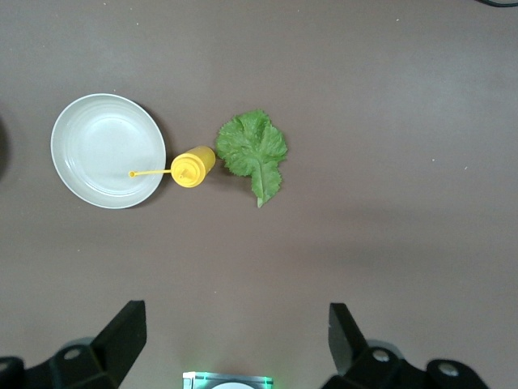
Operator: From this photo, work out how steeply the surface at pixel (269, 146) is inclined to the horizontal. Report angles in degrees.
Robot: 8
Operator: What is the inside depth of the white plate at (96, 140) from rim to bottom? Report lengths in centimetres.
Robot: 1.9
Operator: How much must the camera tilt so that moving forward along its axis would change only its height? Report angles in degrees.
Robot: 13
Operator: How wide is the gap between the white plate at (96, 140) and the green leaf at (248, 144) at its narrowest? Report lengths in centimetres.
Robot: 8.8
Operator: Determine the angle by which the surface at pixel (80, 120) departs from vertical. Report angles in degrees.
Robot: 68
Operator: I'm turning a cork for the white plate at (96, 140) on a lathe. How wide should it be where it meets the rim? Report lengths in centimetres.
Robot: 18.6
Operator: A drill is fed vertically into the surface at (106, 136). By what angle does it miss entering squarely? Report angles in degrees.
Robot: 2
